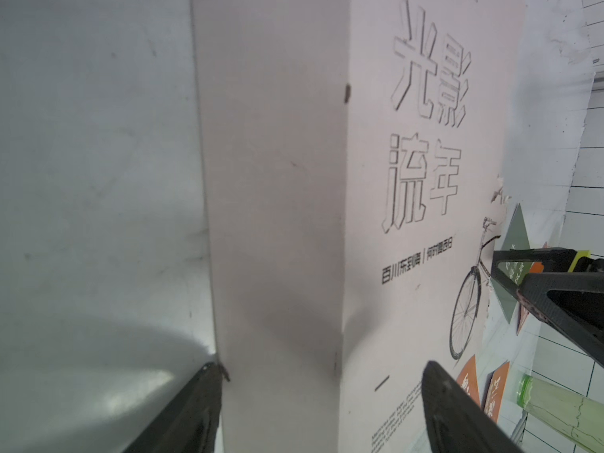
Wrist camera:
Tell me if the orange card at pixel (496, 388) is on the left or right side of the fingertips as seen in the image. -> right
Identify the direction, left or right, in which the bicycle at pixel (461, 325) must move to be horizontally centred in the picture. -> left
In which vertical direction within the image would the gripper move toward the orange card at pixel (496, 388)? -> down
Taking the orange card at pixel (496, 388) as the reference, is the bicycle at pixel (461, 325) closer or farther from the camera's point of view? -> closer
